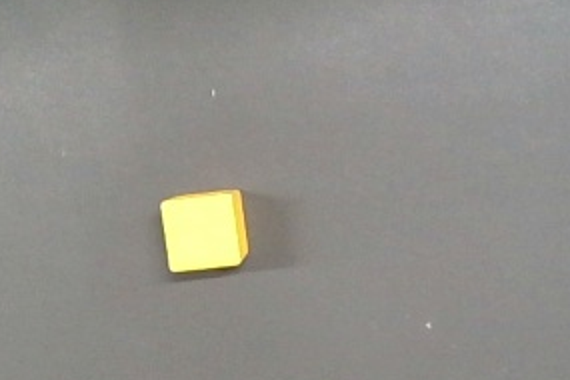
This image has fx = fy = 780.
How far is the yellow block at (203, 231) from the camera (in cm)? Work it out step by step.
Real size ~ 5.5 cm
Opposite edges: (165, 236), (245, 226)
Size in pixels = sqrt((245 - 165)**2 + (236 - 226)**2) = 81 px
Distance = focal length * real size / size in pixels = 780 * 5.5 / 81 = 53.0 cm
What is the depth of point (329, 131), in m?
0.567
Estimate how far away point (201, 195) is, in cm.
54.6
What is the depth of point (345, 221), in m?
0.577
